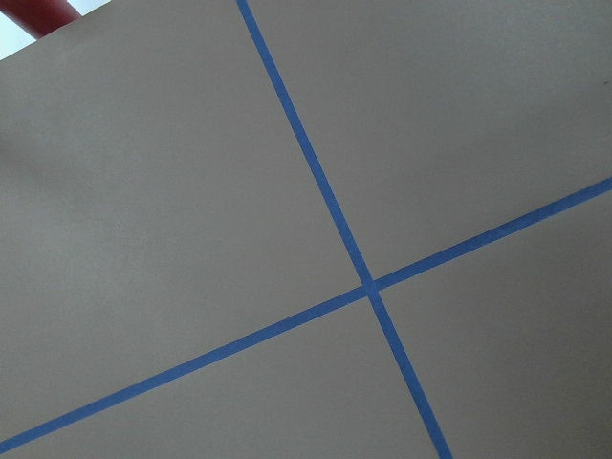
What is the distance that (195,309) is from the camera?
406 millimetres

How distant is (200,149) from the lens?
1.419ft

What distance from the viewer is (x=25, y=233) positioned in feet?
1.472

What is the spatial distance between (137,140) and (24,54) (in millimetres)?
181

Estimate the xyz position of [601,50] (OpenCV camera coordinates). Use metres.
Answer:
(0.257, -0.158, 0.385)

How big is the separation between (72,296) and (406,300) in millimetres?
315

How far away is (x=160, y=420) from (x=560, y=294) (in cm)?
35.6

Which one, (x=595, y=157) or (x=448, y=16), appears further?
(x=448, y=16)

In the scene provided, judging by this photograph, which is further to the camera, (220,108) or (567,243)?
(220,108)

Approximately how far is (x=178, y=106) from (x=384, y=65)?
20.6cm

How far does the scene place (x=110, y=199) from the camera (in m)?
0.440

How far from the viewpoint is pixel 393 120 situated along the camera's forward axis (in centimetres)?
40.5

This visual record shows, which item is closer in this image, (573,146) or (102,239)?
(573,146)

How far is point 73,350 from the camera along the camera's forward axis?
16.48 inches

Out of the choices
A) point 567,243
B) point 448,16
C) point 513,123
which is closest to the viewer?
point 567,243

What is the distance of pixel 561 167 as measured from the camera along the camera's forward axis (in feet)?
1.225

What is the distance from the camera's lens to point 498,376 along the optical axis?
35.5 centimetres

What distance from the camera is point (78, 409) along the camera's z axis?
1.340ft

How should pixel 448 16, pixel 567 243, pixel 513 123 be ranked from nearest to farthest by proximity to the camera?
1. pixel 567 243
2. pixel 513 123
3. pixel 448 16

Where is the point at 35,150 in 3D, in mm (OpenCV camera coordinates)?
(-283, -85, 464)

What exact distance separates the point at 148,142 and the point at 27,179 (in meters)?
0.138

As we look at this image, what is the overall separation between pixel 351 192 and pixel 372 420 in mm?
194

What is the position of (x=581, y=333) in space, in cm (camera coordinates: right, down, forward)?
(21.7, 8.0, 35.0)
